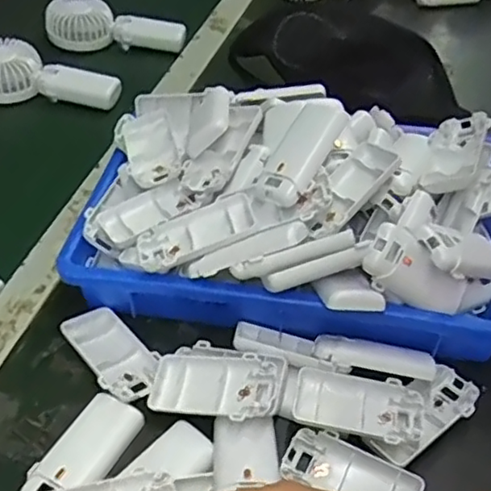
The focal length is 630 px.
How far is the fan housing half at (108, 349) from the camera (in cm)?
49.7
